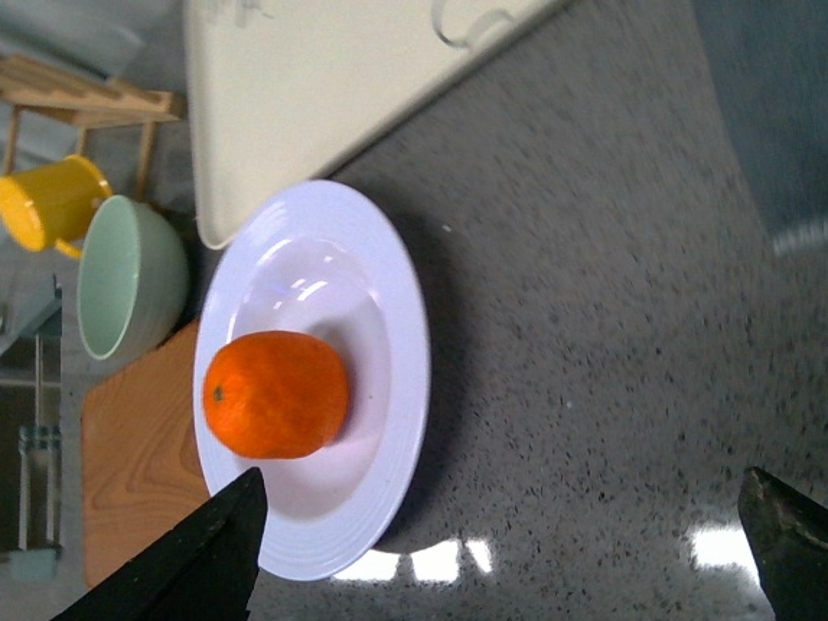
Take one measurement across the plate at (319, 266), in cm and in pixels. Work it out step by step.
Physical size ≈ 20.0 cm
Opposite edges: (311, 182), (311, 579)
Size in pixels = 579 − 182 = 397 px
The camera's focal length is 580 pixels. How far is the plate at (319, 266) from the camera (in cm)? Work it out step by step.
Distance from the camera = focal length × physical size / size in pixels = 580 × 20.0 / 397 = 29.2 cm
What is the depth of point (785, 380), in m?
0.170
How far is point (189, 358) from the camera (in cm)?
41.4
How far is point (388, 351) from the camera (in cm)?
28.5
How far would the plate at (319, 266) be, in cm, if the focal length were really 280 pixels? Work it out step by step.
Distance from the camera = focal length × physical size / size in pixels = 280 × 20.0 / 397 = 14.1 cm
